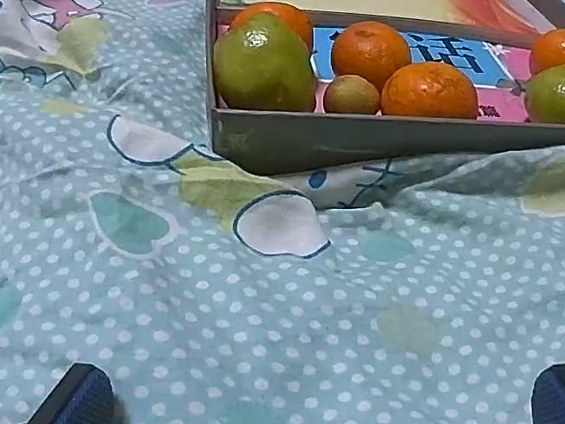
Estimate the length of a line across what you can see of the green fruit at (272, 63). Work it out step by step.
Real size ≈ 3.7 cm
Edges: (212, 63), (310, 63)
Apparent size = 310 − 212 = 98 px
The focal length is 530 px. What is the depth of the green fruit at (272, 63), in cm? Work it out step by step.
Distance from the camera = focal length × real size ÷ apparent size = 530 × 3.7 ÷ 98 = 20.0 cm
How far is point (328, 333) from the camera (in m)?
0.153
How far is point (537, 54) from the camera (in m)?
0.265
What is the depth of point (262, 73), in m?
0.188
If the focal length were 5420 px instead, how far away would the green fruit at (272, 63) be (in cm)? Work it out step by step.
Distance from the camera = focal length × real size ÷ apparent size = 5420 × 3.7 ÷ 98 = 204.6 cm
